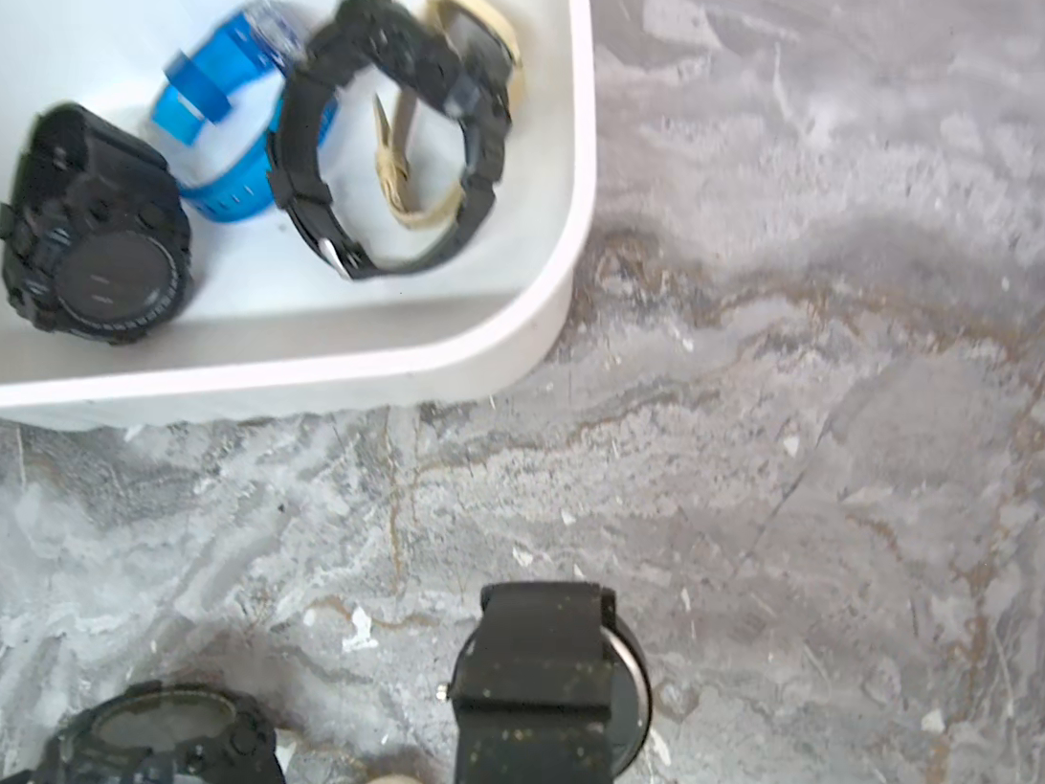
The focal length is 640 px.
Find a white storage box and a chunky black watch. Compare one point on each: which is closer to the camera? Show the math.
White storage box: at (52, 7), depth ≈ 24.4 cm
Chunky black watch: at (377, 34), depth ≈ 19.3 cm
Compare the depths: 19.3 < 24.4
Closer to the camera: chunky black watch
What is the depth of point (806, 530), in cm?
20.8
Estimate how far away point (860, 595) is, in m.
0.202
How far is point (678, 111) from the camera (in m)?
0.243
